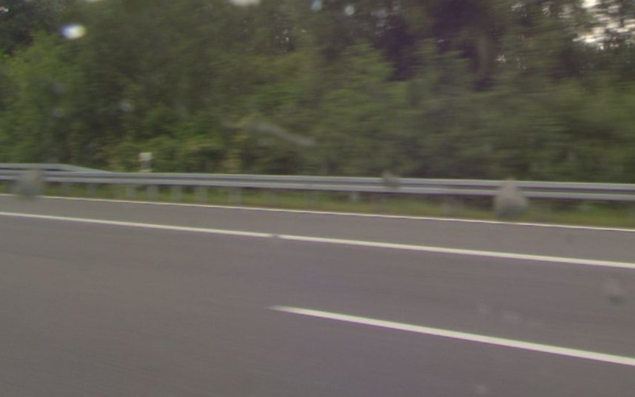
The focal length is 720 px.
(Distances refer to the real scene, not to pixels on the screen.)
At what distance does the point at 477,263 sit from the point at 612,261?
1.73 meters

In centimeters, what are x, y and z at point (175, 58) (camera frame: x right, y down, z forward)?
(-504, -487, 2667)

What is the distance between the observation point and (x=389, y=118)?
20.1m

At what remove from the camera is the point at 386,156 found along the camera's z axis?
19065mm

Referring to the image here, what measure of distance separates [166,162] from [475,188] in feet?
42.0

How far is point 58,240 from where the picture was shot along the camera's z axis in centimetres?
1193

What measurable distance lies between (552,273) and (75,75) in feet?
73.2

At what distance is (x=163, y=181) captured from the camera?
21419mm

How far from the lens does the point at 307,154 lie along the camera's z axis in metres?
21.9

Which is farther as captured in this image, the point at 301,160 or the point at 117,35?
the point at 117,35

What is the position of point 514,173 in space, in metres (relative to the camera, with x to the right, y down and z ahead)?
(4.61, -0.54, 16.53)

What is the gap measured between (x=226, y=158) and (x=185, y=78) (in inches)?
178

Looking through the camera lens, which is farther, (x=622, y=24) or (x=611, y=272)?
(x=622, y=24)

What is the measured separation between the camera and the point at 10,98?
104ft

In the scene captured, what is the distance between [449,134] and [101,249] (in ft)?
32.3

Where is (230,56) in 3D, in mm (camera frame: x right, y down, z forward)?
(-2756, -4420, 23678)

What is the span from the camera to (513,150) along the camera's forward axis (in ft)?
54.3

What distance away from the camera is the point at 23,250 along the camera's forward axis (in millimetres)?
11072

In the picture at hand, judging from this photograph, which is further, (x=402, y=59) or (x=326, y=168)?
(x=402, y=59)

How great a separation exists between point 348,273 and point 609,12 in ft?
84.2

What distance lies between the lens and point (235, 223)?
1408 cm

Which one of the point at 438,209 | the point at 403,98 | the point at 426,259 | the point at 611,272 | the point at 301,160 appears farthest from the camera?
the point at 301,160

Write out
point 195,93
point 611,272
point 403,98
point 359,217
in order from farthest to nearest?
point 195,93 > point 403,98 > point 359,217 > point 611,272
